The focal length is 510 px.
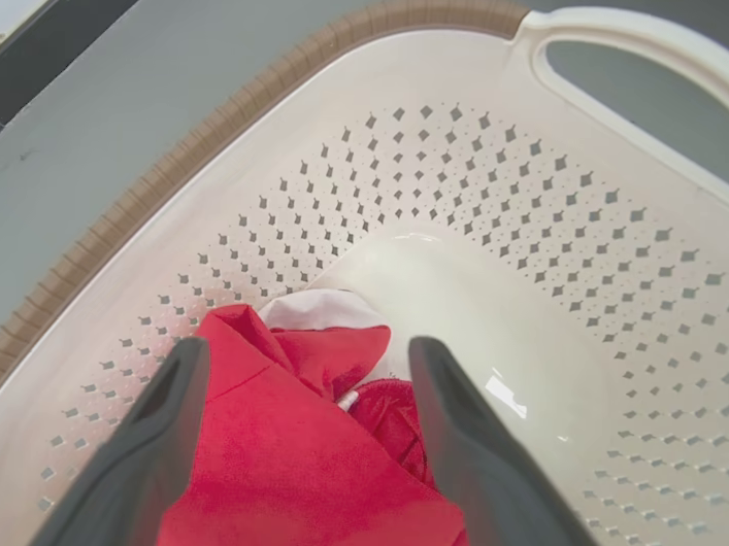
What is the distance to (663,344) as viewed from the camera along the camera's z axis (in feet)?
0.73

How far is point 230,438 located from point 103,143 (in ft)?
0.79

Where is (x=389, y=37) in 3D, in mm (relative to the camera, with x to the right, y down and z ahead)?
(9, -86, 186)

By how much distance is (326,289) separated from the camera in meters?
0.28

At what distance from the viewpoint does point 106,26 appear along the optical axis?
0.36 m

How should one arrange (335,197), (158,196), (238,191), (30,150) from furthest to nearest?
(30,150) → (335,197) → (238,191) → (158,196)

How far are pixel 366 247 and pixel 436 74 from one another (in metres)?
0.12

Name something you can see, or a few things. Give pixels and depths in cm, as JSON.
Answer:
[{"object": "basket", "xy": [321, 47], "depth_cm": 17.7}, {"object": "clothing", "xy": [300, 501], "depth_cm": 18.4}]

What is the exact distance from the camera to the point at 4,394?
0.16m

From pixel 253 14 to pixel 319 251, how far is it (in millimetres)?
206

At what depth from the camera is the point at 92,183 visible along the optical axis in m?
0.32

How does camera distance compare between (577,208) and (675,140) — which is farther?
(675,140)

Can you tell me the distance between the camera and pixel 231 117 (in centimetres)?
16.9

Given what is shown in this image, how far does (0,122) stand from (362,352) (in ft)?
0.99

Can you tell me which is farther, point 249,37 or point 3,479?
point 249,37

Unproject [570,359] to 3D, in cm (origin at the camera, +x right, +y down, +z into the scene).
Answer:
(10.6, 4.5, 26.9)

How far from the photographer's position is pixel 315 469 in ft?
0.62

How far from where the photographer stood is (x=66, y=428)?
19.6cm
